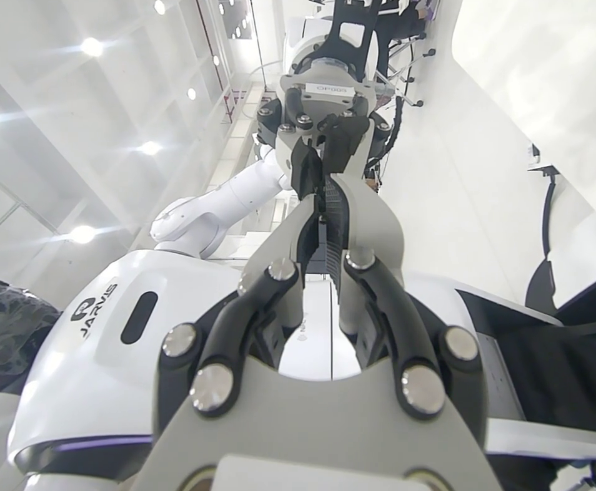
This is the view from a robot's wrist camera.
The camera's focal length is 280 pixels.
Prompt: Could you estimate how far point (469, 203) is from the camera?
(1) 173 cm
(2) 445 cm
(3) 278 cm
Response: (1)

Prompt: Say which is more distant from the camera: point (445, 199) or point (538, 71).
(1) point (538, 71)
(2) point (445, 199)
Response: (2)

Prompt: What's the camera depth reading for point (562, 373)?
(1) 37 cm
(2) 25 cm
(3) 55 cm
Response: (3)

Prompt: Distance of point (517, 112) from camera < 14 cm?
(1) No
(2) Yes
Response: (1)

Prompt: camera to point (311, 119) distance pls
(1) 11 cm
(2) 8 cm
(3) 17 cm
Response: (3)

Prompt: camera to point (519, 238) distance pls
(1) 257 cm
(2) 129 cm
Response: (2)

